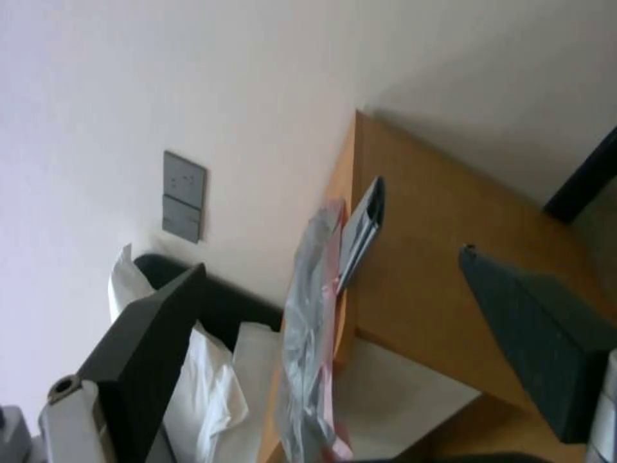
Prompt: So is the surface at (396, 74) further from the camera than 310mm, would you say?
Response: yes

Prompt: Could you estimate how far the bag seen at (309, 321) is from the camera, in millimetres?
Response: 338mm

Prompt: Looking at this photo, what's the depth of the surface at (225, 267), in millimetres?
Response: 803mm

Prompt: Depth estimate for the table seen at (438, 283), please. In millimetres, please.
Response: 367mm

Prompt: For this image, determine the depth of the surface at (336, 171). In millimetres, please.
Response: 568mm

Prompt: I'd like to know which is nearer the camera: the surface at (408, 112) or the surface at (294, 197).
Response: the surface at (408, 112)

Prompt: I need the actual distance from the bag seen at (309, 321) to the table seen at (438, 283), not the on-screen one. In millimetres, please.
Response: 156mm

